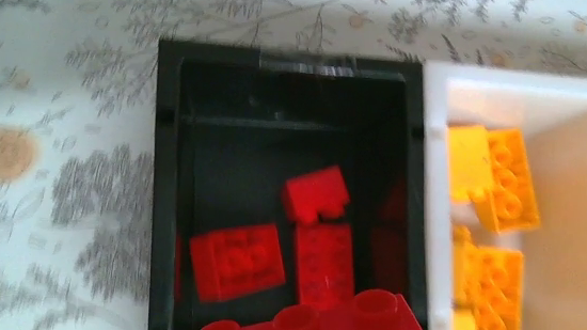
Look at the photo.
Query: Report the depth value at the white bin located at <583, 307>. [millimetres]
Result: 237
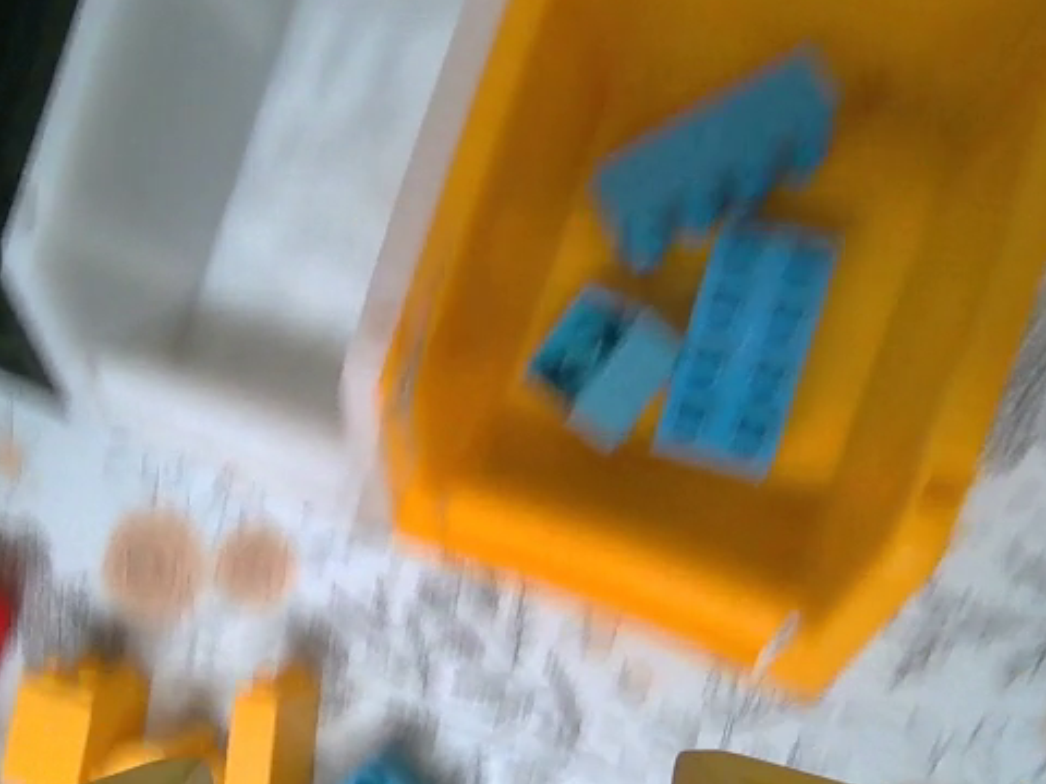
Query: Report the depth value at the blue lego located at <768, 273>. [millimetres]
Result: 229
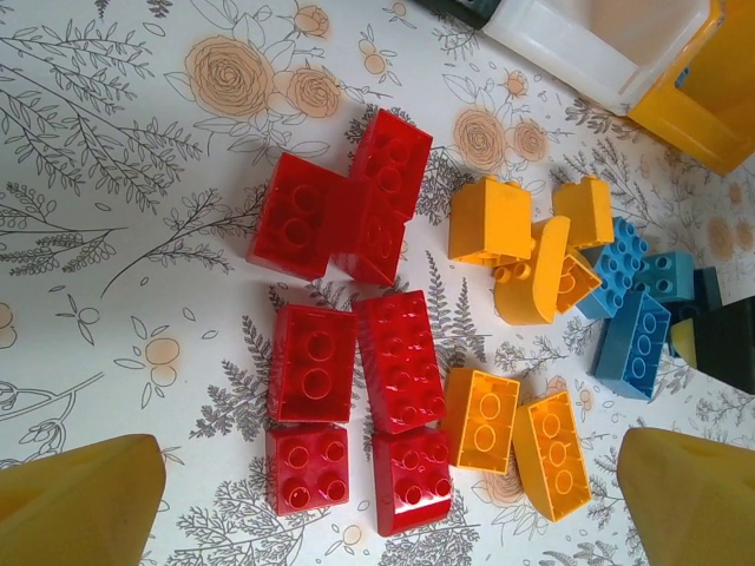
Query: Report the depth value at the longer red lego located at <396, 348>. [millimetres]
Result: 215
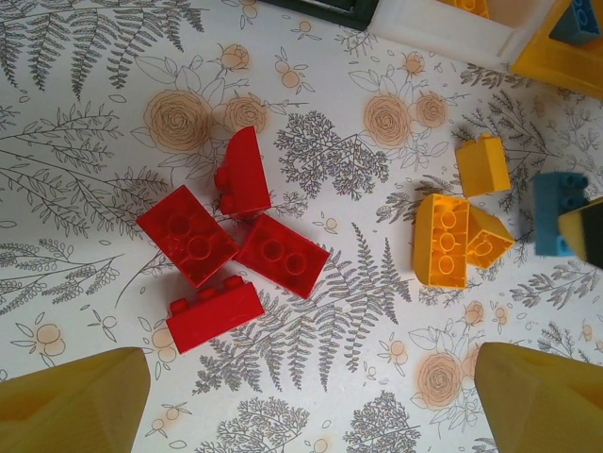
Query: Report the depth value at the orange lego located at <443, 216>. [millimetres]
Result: 258
